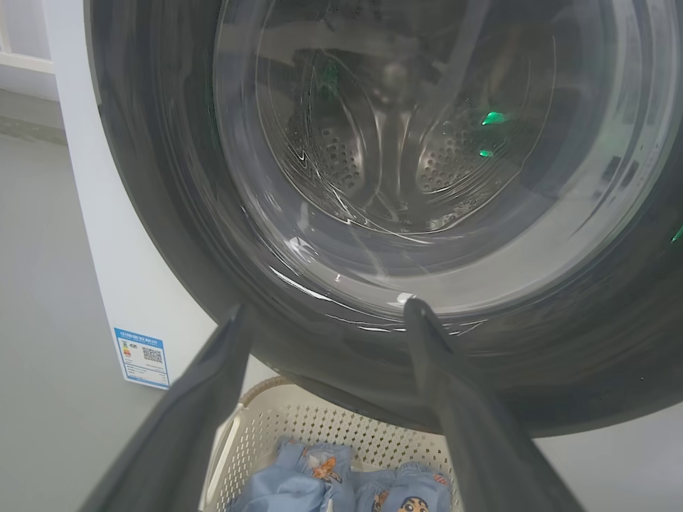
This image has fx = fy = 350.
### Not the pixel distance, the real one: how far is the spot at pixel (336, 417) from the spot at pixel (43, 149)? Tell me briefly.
About 132.6 centimeters.

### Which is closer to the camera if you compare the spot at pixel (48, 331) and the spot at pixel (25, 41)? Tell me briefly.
That's the spot at pixel (48, 331).

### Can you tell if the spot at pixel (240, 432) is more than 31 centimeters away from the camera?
Yes

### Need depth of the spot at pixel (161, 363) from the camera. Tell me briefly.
The camera is 47.4 centimeters from the spot at pixel (161, 363).

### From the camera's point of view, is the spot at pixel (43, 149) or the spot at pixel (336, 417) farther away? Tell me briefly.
The more distant is the spot at pixel (43, 149).

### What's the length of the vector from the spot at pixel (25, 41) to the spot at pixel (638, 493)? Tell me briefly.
Somewhere around 193.9 centimeters.

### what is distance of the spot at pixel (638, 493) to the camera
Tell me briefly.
It's 54.7 centimeters away.

